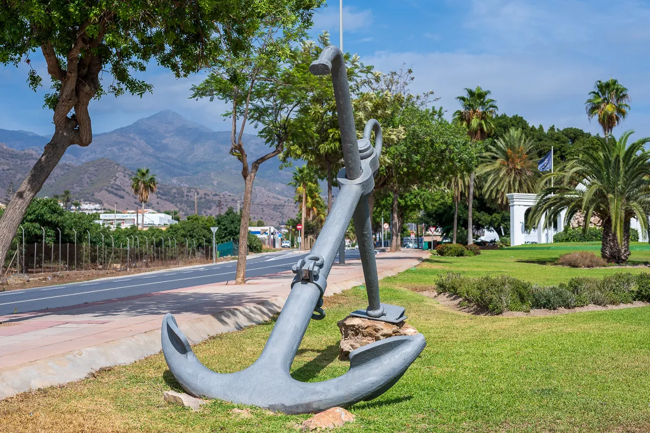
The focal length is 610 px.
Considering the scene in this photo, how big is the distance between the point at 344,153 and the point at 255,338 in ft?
14.1

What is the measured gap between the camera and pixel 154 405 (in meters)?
5.02

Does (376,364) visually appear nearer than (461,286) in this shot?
Yes

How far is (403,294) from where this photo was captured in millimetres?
15438

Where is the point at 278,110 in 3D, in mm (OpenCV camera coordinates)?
(-1330, -3025, 17594)

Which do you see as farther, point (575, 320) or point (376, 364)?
point (575, 320)

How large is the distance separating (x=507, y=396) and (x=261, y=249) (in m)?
64.0

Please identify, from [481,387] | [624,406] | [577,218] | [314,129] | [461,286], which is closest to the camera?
[624,406]

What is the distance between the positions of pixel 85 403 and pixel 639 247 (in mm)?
44038

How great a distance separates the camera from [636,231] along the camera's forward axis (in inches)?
2039

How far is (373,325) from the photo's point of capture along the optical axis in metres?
6.94

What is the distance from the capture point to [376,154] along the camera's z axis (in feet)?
20.1

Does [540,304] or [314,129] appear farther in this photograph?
[314,129]

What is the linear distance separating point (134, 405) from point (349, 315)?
2910 millimetres

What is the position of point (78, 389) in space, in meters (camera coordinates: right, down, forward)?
(-2.24, 1.57, 5.57)

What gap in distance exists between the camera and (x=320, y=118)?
21328mm

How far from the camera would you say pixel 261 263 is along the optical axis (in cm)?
3838

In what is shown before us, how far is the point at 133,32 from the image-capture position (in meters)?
10.5

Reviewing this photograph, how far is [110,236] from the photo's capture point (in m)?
35.6

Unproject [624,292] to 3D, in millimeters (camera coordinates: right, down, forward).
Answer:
(6422, 1621, 13148)

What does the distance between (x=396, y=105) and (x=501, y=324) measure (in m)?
18.7

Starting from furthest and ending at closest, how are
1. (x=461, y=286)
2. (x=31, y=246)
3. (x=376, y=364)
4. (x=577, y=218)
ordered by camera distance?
(x=577, y=218) → (x=31, y=246) → (x=461, y=286) → (x=376, y=364)

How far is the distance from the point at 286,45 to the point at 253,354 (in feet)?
30.5
